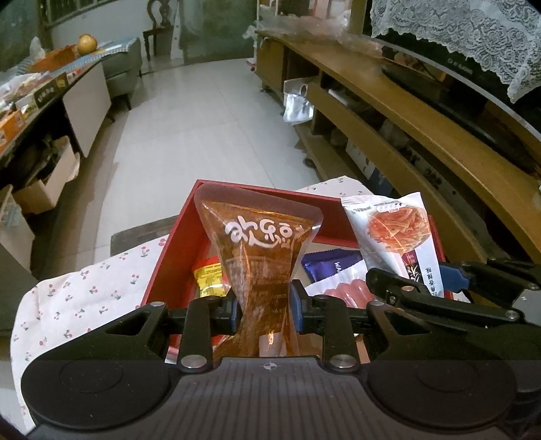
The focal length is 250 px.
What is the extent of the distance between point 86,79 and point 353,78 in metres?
1.032

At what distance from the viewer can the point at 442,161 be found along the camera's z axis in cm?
29.1

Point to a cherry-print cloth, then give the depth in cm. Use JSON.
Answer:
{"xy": [91, 291], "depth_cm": 24.9}

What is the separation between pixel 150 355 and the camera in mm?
59

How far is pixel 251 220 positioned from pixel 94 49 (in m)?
1.795

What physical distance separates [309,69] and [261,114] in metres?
0.336

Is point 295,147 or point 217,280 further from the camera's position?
point 295,147

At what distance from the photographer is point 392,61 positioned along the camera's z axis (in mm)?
693

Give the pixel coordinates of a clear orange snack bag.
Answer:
(259, 244)

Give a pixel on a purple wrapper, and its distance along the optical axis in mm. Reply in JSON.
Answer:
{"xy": [330, 264], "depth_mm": 278}

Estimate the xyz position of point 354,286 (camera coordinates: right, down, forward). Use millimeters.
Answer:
(89, 60, 252)

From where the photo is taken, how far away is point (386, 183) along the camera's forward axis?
1.792 ft

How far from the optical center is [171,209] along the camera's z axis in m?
0.742

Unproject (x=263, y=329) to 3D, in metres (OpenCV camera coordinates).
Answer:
(-0.003, 0.050, 0.120)

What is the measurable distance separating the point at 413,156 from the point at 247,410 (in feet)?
1.599

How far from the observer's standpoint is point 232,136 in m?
1.015

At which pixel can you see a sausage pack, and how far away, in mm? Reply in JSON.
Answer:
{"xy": [345, 291], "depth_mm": 248}

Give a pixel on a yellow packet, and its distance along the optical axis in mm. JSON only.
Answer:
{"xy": [210, 276], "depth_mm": 255}

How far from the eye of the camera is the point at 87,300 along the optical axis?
0.793ft

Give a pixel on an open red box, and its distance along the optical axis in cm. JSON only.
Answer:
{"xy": [179, 248], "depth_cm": 24.4}

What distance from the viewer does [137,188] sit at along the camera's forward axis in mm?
798

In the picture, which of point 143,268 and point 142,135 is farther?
point 142,135

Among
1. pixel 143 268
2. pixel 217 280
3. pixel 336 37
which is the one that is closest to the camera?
pixel 217 280
